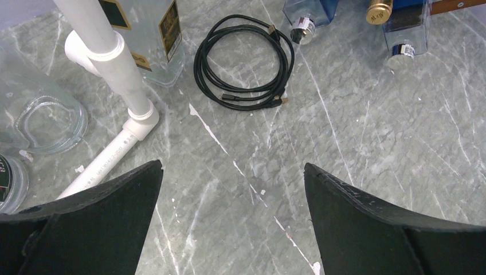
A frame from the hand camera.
The gripper tips — how far from the silver cap near (302, 31)? Report lengths in centimeters. Leave out the unit.
=> 28.6
